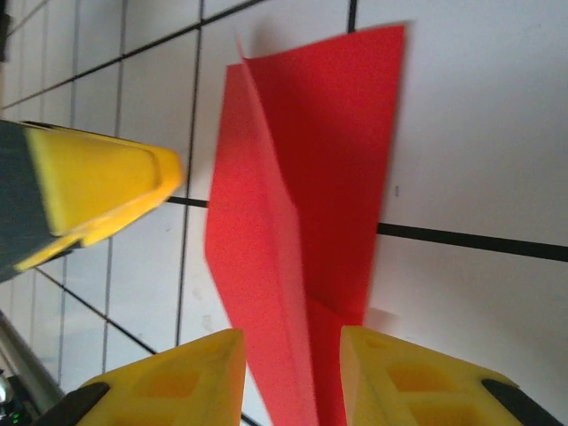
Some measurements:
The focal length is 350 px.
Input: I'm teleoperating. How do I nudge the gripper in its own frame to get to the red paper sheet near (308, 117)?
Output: 0.8 cm right, 4.4 cm up, 8.0 cm forward.
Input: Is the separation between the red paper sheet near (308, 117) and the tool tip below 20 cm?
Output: Yep.
